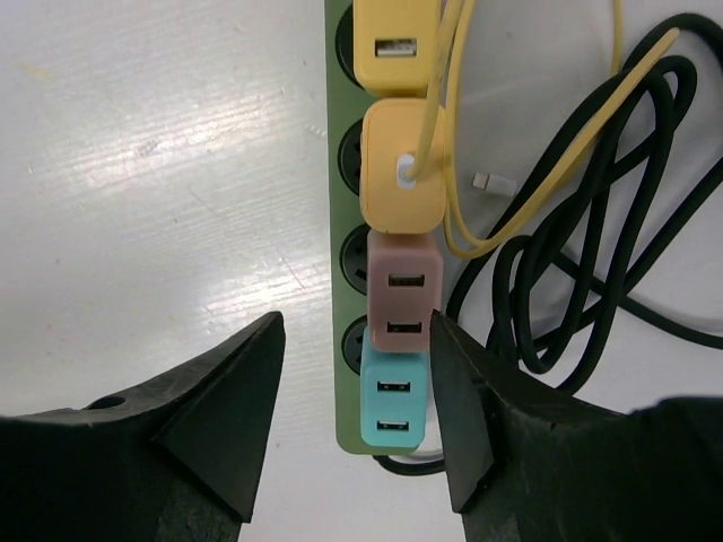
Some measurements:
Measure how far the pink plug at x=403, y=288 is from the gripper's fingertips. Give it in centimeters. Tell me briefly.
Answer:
Around 2.1 cm, I'd say.
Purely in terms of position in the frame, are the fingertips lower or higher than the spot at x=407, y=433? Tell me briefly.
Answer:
In the frame, the fingertips appear higher than the spot at x=407, y=433.
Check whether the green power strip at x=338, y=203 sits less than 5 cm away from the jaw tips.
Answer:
Nope
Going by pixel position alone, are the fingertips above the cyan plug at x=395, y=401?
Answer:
Yep.
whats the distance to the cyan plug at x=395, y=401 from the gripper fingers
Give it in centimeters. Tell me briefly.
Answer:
Something like 4.0 cm.
